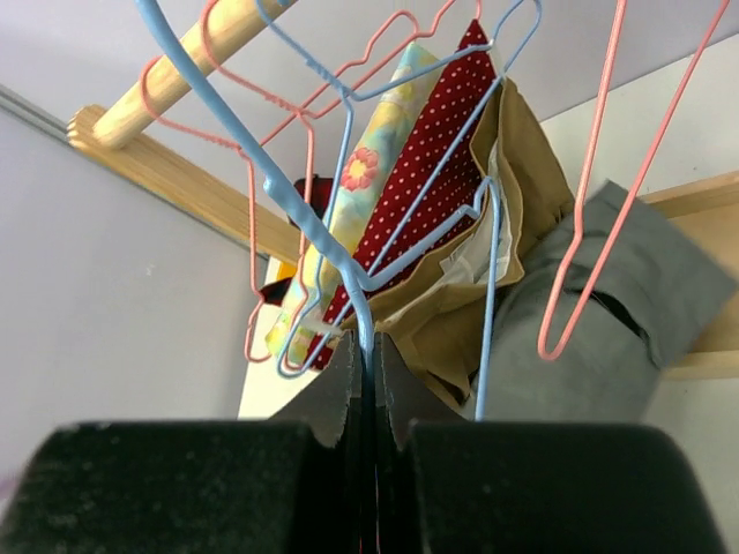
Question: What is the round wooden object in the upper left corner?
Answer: A wooden rod

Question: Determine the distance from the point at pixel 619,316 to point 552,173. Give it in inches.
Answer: Straight line: 6.3 inches.

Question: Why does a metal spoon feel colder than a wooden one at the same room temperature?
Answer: Metal conducts heat away from your hand faster than wood does.

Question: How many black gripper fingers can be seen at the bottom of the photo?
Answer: Two

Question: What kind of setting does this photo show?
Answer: It looks like a clothes storage area with a hanging rail and folded items.

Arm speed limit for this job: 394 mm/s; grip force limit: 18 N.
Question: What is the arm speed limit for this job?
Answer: The arm speed limit is 394 mm/s.

